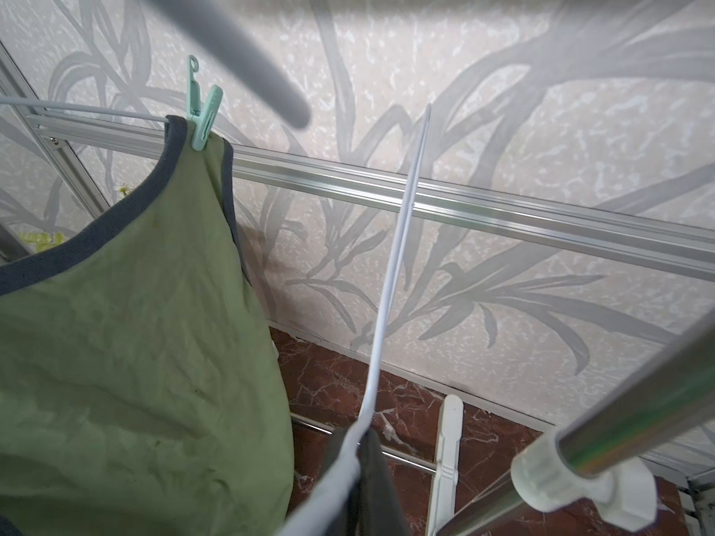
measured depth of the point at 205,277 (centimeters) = 33.2
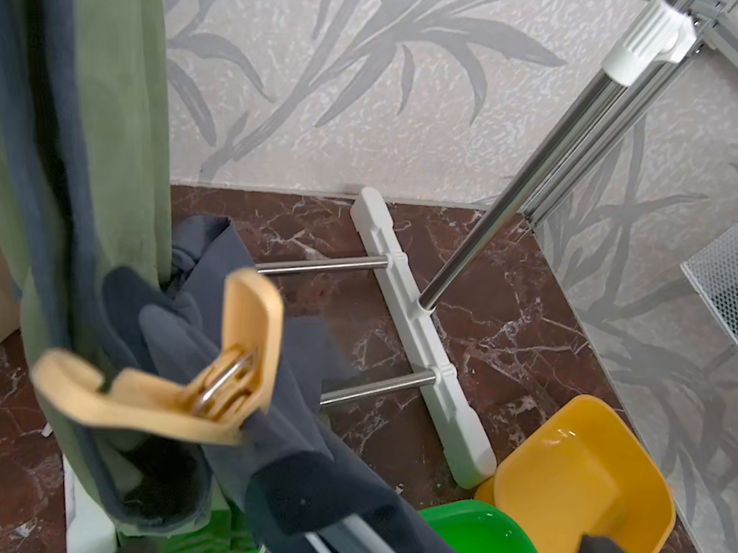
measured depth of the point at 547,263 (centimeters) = 83.8
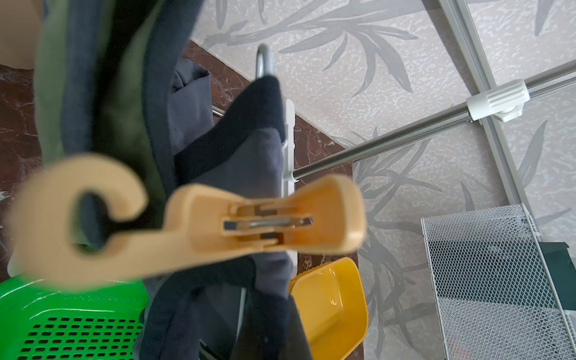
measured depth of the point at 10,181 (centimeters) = 24.9
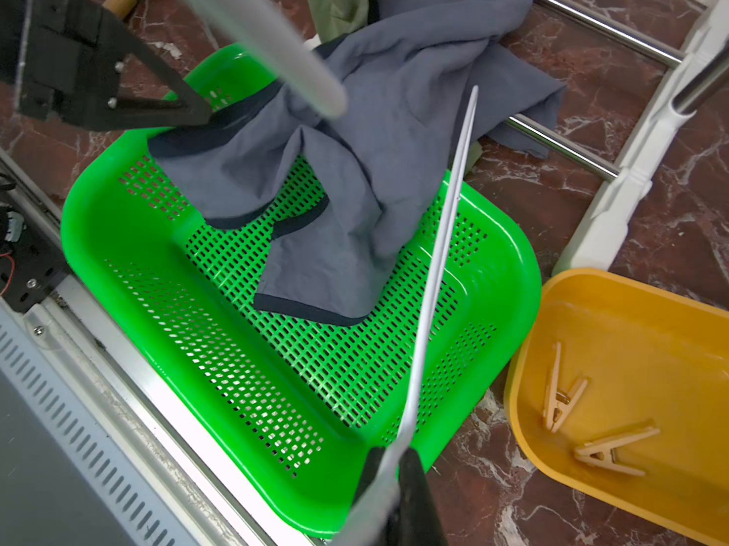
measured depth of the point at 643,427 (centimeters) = 29.1
